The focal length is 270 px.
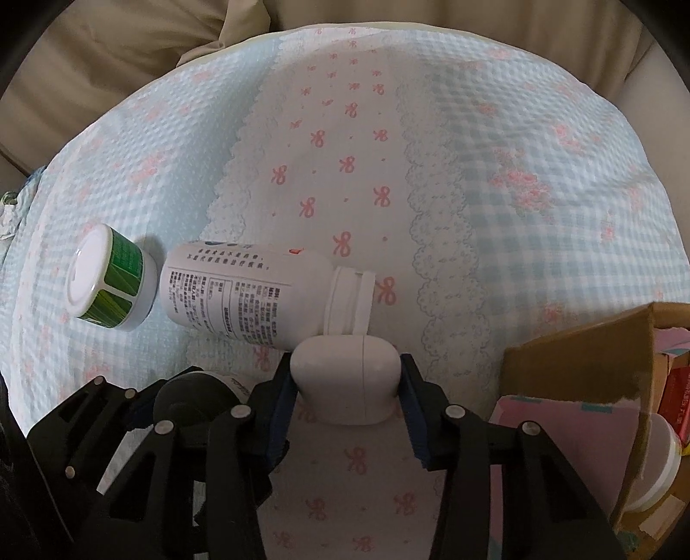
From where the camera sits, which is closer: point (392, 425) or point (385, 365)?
point (385, 365)

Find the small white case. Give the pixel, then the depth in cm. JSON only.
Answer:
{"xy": [345, 379], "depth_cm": 9.3}

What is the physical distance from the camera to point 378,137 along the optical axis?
0.167 metres

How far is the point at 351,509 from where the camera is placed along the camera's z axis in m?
0.109

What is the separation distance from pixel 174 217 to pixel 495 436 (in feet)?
0.751

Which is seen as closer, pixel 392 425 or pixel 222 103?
pixel 392 425

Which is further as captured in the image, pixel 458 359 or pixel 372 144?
pixel 372 144

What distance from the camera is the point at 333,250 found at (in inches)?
5.75

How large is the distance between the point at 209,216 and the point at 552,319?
23.4cm

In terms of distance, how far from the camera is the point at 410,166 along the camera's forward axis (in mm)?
157

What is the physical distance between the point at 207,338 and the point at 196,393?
0.061m

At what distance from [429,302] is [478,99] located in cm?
20.9

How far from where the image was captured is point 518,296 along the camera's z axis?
0.418 ft

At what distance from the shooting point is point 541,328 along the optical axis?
12.2 cm

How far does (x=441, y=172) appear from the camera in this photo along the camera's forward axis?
0.503 ft

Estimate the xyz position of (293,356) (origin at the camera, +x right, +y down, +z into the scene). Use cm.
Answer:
(-2.0, 2.4, 9.7)

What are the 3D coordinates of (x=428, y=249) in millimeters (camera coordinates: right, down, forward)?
(46, -25, 140)

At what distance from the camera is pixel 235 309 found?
0.104 metres
